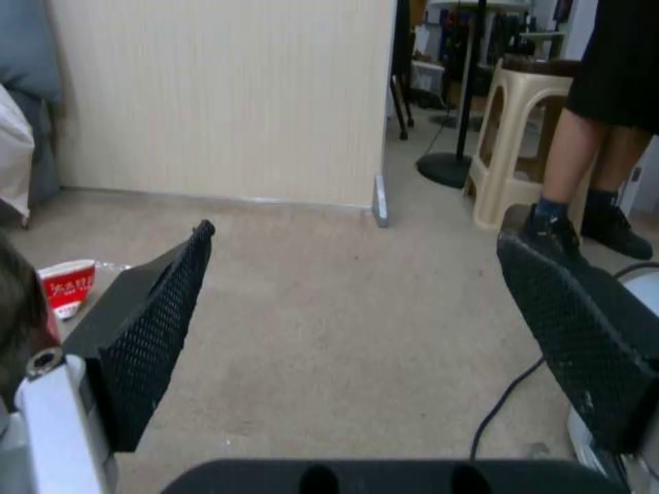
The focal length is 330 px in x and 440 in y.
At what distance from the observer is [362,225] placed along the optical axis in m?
1.176

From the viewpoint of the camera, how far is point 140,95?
115.0cm

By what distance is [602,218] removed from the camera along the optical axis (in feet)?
3.869

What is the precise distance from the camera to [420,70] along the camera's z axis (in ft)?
10.936

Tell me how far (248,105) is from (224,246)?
0.402 m

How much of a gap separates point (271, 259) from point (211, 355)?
0.331 meters

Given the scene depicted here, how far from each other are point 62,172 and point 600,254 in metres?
1.919

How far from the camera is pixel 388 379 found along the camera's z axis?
2.162 ft

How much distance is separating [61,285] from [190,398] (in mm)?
380

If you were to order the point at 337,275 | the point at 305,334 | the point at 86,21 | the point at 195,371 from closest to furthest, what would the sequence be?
the point at 195,371 < the point at 305,334 < the point at 337,275 < the point at 86,21

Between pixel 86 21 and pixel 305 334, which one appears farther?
pixel 86 21

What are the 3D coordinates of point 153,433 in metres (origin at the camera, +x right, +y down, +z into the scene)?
(-0.289, 0.228, 0.541)

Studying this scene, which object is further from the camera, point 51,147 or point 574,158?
point 51,147

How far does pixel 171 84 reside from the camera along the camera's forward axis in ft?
3.743

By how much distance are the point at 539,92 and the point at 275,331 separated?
3.192 ft

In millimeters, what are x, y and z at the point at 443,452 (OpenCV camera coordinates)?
(185, 256, 555)

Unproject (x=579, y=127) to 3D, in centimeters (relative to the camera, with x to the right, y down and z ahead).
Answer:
(69.9, -25.3, 94.6)

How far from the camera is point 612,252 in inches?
44.87

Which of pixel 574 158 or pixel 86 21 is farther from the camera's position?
pixel 86 21

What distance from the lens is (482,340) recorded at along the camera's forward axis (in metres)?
0.761

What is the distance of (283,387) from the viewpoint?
62.6cm

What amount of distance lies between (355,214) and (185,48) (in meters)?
0.711

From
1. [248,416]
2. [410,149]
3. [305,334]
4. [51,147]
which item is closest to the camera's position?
[248,416]
